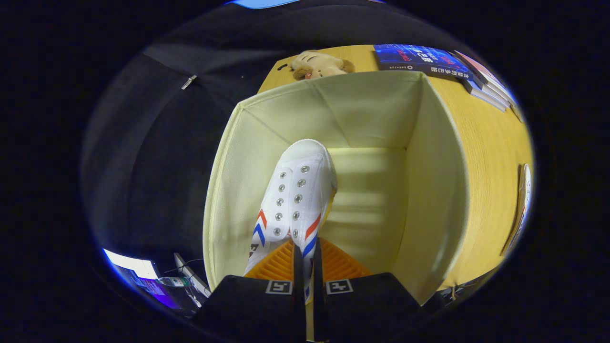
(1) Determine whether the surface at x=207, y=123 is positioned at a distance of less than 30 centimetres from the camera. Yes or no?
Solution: No
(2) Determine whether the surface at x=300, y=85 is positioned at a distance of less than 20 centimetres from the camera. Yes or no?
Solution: Yes
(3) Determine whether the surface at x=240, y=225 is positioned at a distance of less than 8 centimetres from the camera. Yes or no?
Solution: No
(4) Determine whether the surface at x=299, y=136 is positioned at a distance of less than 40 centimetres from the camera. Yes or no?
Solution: Yes
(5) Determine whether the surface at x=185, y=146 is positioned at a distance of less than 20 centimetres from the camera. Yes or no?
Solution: No
